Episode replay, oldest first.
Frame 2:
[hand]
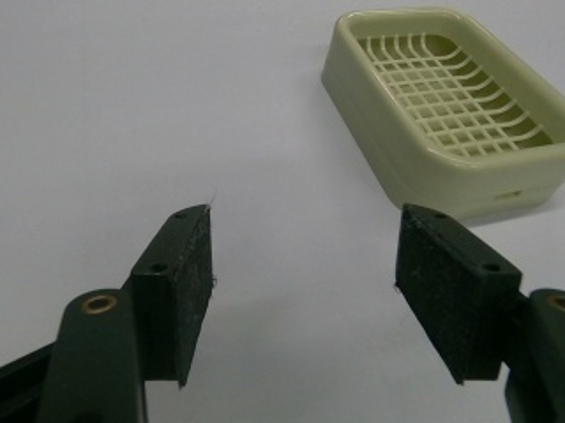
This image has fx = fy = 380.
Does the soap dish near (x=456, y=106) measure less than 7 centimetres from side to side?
No
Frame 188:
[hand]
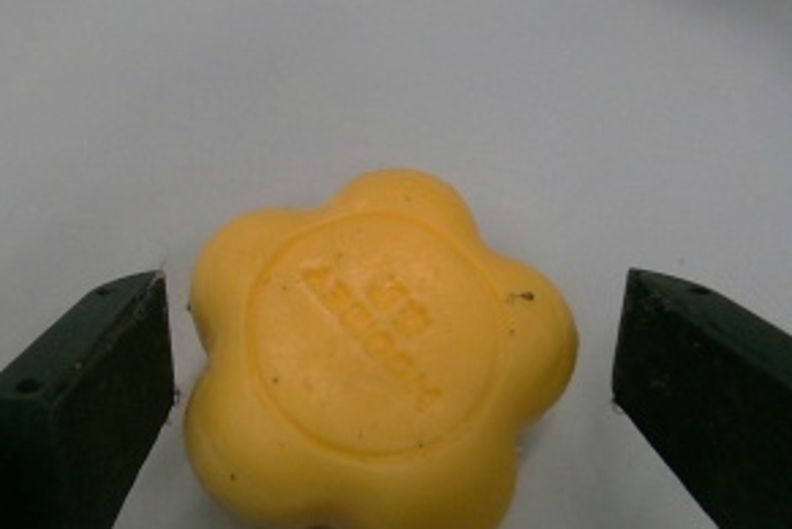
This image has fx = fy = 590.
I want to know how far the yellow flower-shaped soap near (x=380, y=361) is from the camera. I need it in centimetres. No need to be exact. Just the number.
9
